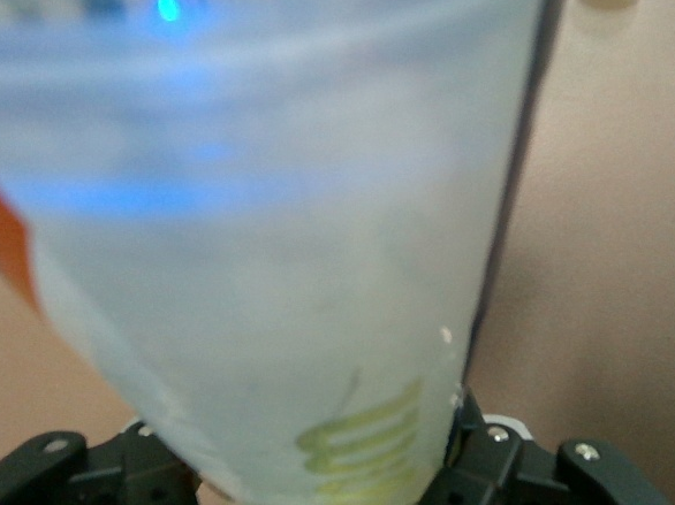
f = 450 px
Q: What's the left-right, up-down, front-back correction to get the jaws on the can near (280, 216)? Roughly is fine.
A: left by 1 inch; up by 3 inches; forward by 4 inches
